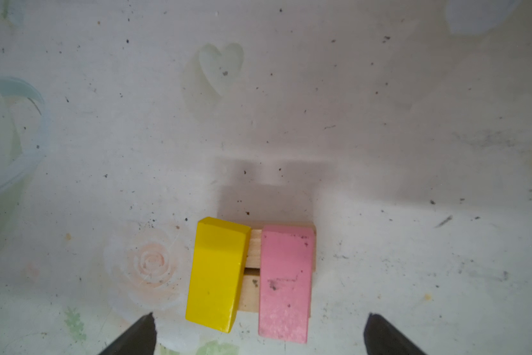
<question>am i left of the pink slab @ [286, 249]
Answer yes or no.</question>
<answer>Yes</answer>
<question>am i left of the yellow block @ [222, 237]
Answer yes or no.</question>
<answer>No</answer>
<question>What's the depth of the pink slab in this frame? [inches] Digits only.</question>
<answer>4.7</answer>
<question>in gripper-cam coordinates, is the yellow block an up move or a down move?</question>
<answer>up</answer>
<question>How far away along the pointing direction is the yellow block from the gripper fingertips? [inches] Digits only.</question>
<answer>1.7</answer>
